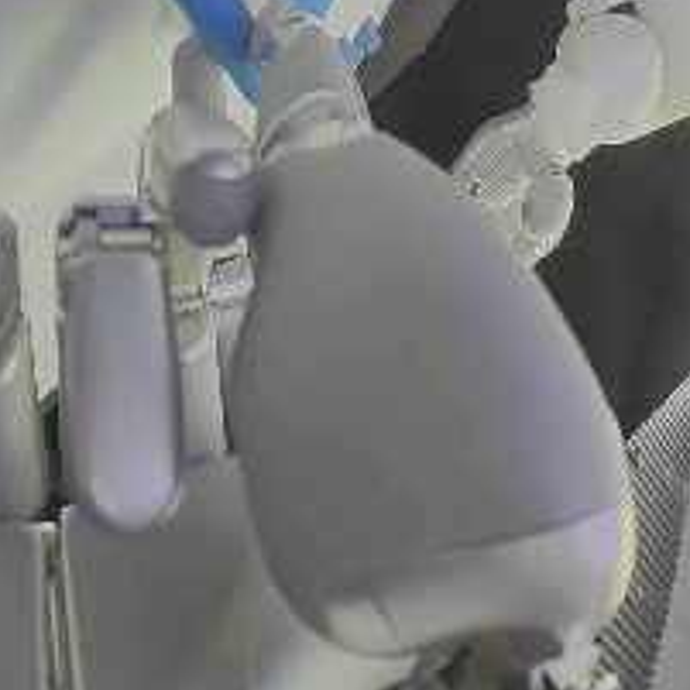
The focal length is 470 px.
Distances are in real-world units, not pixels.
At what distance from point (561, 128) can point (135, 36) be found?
1.067 feet

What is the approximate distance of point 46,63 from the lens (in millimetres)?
105

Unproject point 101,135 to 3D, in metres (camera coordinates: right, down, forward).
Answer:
(-0.095, -0.061, 0.156)

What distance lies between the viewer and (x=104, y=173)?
0.586ft

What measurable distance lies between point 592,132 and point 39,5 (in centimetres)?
37.5

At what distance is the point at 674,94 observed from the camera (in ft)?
1.016

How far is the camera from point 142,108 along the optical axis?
0.167m

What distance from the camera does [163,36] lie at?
0.144 meters

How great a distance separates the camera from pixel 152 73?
0.156 metres

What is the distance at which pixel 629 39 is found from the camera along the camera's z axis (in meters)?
0.293

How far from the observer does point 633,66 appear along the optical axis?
297 millimetres

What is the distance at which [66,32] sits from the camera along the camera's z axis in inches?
4.07

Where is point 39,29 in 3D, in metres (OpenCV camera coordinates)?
(-0.083, -0.063, 0.094)

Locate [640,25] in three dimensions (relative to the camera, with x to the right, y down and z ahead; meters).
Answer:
(0.243, -0.183, 0.291)
